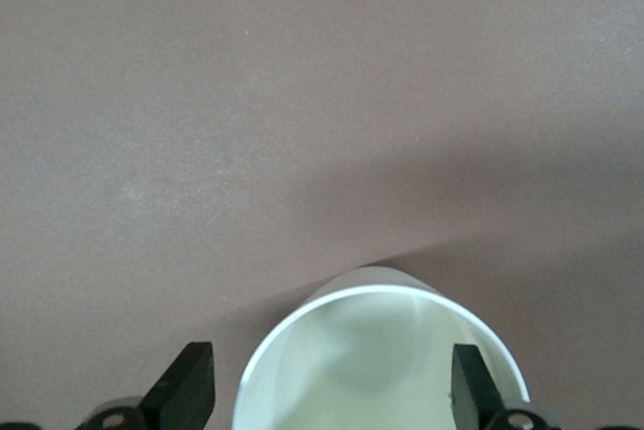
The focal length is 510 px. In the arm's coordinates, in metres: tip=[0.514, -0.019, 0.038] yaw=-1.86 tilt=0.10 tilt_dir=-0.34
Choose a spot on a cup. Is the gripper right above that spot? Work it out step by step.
Cup: pixel (372, 420)
Where the gripper would land: (337, 342)
Gap right in the picture: about 0.014 m
Gap up in the picture: about -0.025 m
Picture right, in the arm's axes = (cos(yaw), sin(yaw)) = (cos(-1.86), sin(-1.86)) = (-0.285, -0.958)
Picture up, in the arm's axes = (-sin(yaw), cos(yaw)) = (0.958, -0.285)
Move = gap right * picture right + gap up * picture up = 0.014 * (-0.285, -0.958) + (-0.025) * (0.958, -0.285) = (-0.028, -0.006) m
New position = tip + move = (0.514, -0.019) + (-0.028, -0.006) = (0.486, -0.025) m
Distance to move = sqrt((-0.028)^2 + (-0.006)^2) = 0.029 m
Lined up (within 0.02 m)? 0.029 >= 0.02, so no
